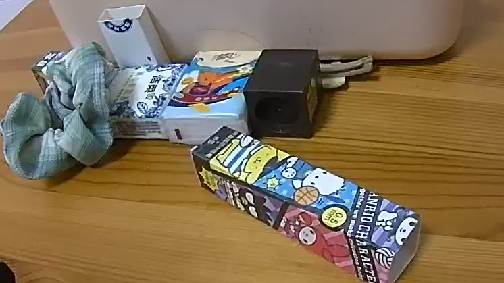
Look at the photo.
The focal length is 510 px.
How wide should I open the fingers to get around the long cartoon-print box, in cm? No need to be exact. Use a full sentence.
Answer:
To fit around the long cartoon-print box, the fingers should spread 3 cm.
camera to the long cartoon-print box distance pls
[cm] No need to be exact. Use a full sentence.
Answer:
The long cartoon-print box lies at roughly 20 cm from the camera.
